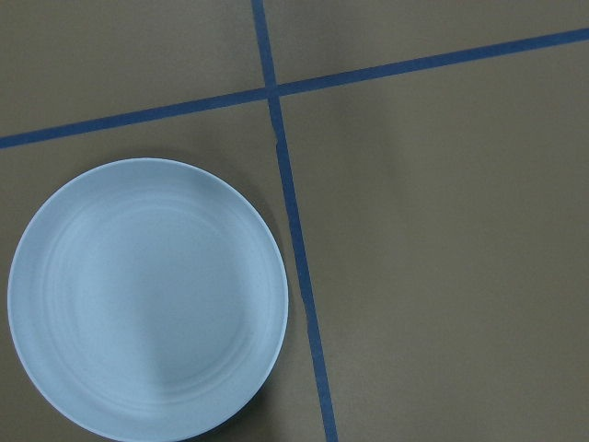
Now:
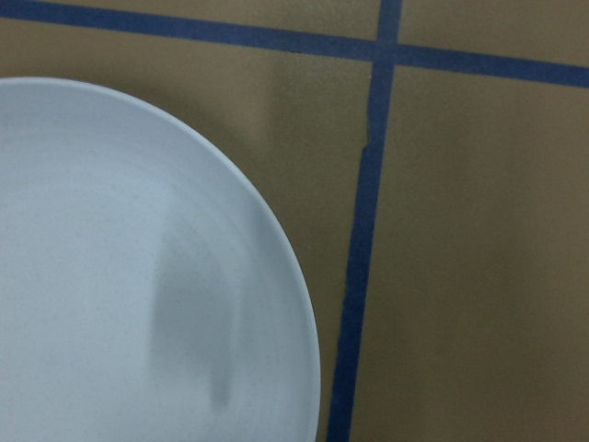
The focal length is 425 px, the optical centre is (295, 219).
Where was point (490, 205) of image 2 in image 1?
[348, 153]
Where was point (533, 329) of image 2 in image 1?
[386, 208]
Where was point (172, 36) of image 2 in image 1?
[161, 118]
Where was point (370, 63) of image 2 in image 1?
[265, 99]
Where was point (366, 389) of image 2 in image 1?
[313, 262]
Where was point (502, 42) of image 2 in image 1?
[330, 67]
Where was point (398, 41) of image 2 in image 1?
[277, 84]
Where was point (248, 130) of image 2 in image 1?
[215, 154]
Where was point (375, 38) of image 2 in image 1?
[264, 85]
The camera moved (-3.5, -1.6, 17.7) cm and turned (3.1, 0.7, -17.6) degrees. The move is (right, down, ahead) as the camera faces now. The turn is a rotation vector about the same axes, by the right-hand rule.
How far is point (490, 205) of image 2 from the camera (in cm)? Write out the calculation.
In image 1: (348, 153)
Lens distortion: small
With the camera's turn undone = (348, 153) rotated by (-3.1, -0.7, 17.6) degrees = (356, 194)
Shift in x = 356 − 490 = -134 px
Pixels from centre = 356 − 295 = 61 px
Depth = (focal length × move right − pixels from centre × move ahead) / shift = (425 × (-3.5) − 61 × 17.7) / (-134) = (-1487.5 − 1079.7) / (-134) = -2567.2 / (-134) = 19.2 cm
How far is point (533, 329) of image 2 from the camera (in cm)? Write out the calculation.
In image 1: (386, 208)
Lens distortion: small
With the camera's turn undone = (386, 208) rotated by (-3.1, -0.7, 17.6) degrees = (376, 258)
Shift in x = 376 − 533 = -157 px
Pixels from centre = 376 − 295 = 81 px
Depth = (focal length × move right − pixels from centre × move ahead) / shift = (425 × (-3.5) − 81 × 17.7) / (-157) = (-1487.5 − 1433.7) / (-157) = -2921.2 / (-157) = 18.6 cm
